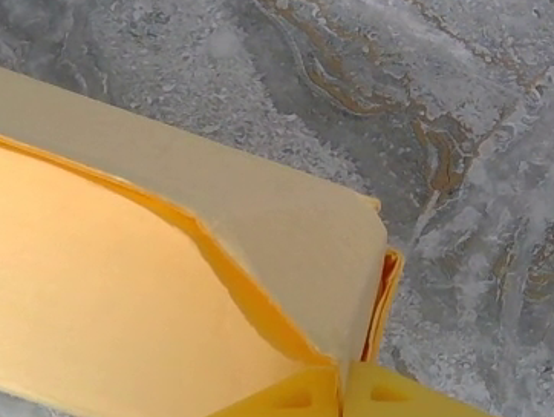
The distance between the camera and the paper box at (x=40, y=262) comes out to 9.9 cm.
Relative to the camera, point (x=357, y=100) sits at a depth of 21.9 cm.
Between the paper box at (x=40, y=262) and point (x=357, y=100), the distance is 14.6 cm.
The distance between the camera and point (x=199, y=376) comes out to 9.4 cm.
Point (x=427, y=255) appears at a camera distance of 20.5 cm.
Depth-wise, of point (x=493, y=77) and point (x=141, y=325), the nearer is point (x=141, y=325).
